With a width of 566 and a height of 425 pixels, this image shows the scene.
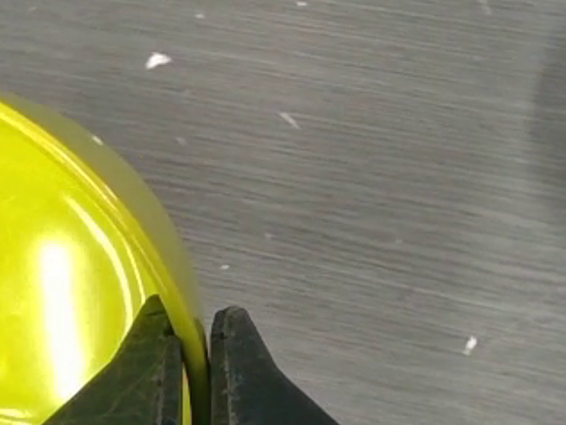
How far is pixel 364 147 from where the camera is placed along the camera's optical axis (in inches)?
13.41

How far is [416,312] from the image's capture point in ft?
1.12

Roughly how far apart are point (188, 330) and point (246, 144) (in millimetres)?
231

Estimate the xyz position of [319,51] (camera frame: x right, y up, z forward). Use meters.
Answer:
(0.015, 0.070, 0.341)

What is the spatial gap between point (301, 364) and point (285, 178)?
82mm

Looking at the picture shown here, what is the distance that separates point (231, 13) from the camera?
0.34m

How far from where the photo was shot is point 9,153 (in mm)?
155

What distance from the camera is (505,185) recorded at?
0.34 meters

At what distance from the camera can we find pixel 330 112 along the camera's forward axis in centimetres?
34.1

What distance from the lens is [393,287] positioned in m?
0.34

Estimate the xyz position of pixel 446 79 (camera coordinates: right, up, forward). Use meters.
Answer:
(0.069, 0.056, 0.339)

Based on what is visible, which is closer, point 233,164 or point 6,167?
point 6,167

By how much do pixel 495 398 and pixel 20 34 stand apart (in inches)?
10.44

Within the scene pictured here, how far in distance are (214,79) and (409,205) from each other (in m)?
0.10

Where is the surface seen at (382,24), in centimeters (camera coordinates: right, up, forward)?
(4.2, 8.1, 34.0)

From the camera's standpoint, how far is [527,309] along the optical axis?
33.8cm

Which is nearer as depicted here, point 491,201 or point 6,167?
point 6,167

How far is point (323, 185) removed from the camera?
34.2cm

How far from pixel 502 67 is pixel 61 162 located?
0.866ft

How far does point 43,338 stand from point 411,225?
206 mm

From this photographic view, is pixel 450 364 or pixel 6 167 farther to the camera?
pixel 450 364
